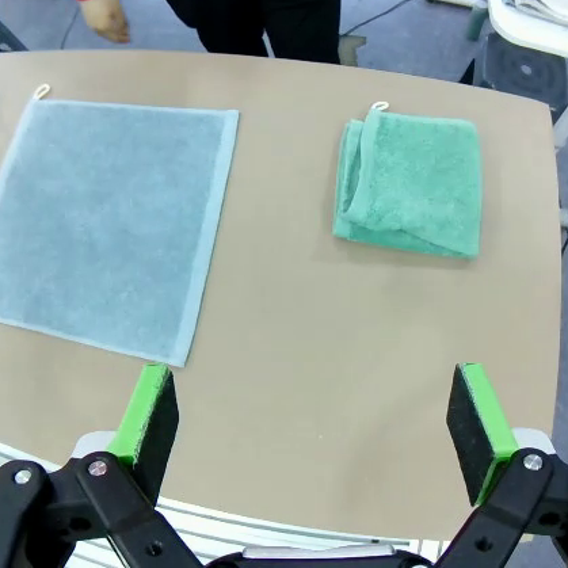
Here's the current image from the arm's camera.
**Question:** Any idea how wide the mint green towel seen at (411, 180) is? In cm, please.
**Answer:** 18

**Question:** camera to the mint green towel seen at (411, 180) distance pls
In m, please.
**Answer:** 0.57

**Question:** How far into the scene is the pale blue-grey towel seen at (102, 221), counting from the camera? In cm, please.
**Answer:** 60

